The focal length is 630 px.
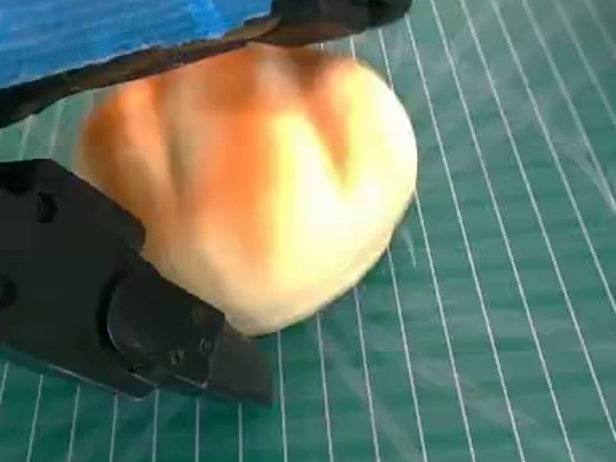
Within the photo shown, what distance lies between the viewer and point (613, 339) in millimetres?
145

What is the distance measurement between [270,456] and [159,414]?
0.028 meters

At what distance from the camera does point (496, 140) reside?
180mm

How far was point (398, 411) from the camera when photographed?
0.462 feet

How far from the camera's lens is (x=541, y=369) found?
0.469 feet

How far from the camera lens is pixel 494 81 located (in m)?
0.192

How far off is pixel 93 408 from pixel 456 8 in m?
0.167

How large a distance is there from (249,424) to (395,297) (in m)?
0.046

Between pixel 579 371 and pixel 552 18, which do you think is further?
pixel 552 18

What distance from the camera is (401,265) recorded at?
161 mm

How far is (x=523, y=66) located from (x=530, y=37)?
0.046 feet

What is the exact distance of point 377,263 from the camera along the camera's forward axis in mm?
162

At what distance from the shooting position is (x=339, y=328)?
0.153 meters

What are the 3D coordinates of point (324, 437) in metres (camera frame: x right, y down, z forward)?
(0.004, 0.045, 0.139)

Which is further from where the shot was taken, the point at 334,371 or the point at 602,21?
the point at 602,21

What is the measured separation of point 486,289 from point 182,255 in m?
0.075

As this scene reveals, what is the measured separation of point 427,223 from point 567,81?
0.223ft

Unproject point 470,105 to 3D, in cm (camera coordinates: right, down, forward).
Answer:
(4.9, -3.8, 18.8)

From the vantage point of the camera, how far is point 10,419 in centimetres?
14.7

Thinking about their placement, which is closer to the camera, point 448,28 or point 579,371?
point 579,371

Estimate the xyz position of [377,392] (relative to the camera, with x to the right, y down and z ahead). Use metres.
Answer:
(0.016, 0.036, 0.144)
